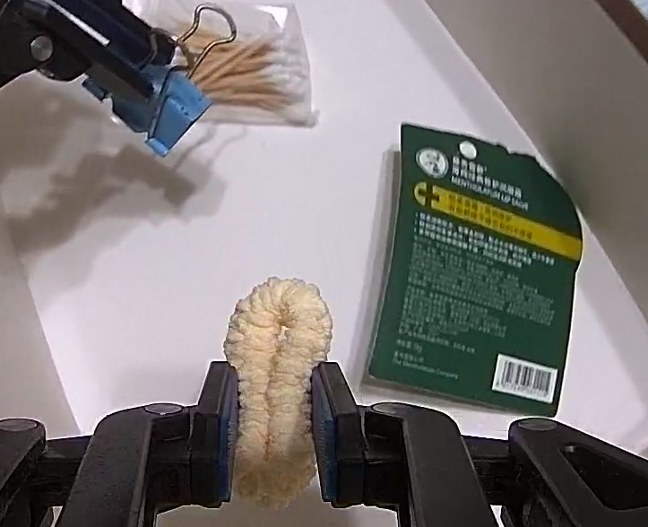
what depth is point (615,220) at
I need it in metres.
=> 0.262 metres
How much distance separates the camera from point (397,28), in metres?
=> 0.326 metres
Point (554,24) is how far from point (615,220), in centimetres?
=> 8.5 centimetres
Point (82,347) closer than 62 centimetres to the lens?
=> Yes
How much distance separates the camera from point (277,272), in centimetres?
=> 29.1 centimetres
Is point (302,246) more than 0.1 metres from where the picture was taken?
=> Yes
